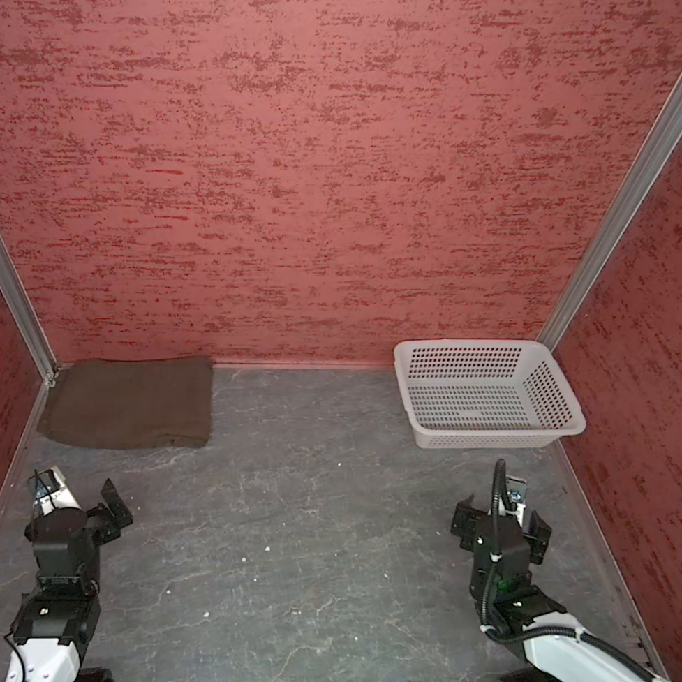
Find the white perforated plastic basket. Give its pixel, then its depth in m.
(512, 393), 1.181 m
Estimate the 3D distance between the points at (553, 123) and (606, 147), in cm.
11.8
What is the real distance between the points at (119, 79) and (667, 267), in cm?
95.6
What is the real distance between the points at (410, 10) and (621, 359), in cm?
71.4
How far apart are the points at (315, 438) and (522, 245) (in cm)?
57.5
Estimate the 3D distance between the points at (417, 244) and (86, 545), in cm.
81.7
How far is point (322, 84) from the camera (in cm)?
78.5
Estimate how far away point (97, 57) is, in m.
0.763
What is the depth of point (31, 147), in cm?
87.1
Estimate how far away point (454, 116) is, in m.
0.830
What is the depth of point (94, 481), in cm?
103.7
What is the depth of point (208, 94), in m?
0.800
